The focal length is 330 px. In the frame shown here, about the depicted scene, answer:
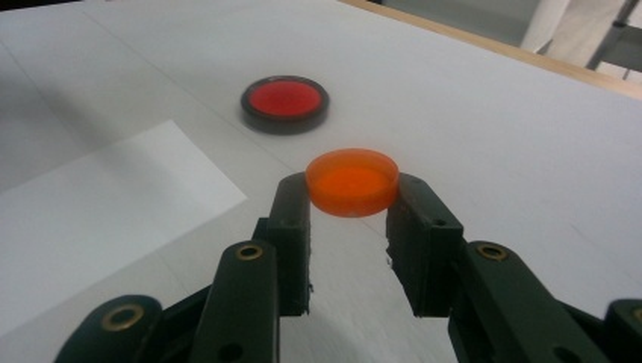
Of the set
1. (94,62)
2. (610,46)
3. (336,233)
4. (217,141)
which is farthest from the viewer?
(610,46)

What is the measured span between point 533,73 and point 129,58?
0.40 metres

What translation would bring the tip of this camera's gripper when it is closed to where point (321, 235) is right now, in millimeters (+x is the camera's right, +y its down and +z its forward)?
(-8, 23, 65)

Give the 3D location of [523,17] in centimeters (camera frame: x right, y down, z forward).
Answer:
(82.8, -66.9, 133.4)

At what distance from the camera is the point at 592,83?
1.201 feet

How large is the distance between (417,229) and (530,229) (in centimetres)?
14.8

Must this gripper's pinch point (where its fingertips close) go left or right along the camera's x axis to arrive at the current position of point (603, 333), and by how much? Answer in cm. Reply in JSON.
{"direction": "right", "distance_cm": 3.8}

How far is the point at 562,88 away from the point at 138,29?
1.471 feet

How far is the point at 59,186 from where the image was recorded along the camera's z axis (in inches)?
7.71

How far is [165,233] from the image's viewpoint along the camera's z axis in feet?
0.57

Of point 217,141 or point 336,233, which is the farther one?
point 217,141

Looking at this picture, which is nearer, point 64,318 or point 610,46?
point 64,318

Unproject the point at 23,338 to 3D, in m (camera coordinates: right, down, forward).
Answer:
(-0.122, 0.065, 0.135)

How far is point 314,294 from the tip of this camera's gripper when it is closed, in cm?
6.3

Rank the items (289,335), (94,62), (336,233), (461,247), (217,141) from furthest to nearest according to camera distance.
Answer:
(94,62), (217,141), (336,233), (289,335), (461,247)

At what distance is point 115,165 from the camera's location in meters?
0.21

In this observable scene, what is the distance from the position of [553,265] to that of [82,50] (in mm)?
430

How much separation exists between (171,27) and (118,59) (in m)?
0.09

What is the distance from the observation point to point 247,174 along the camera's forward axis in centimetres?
20.9

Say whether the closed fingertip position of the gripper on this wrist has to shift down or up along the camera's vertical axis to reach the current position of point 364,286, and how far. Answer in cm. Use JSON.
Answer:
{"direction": "down", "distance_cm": 4.4}

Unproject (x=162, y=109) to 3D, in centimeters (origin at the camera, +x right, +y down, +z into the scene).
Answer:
(-12.5, -5.6, 25.9)

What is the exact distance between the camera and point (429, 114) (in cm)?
26.9

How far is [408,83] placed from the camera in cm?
30.4

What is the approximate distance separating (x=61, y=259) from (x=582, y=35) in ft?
9.02

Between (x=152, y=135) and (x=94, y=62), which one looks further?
(x=94, y=62)

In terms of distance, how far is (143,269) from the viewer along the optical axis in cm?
15.9

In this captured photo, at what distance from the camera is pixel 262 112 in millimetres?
240
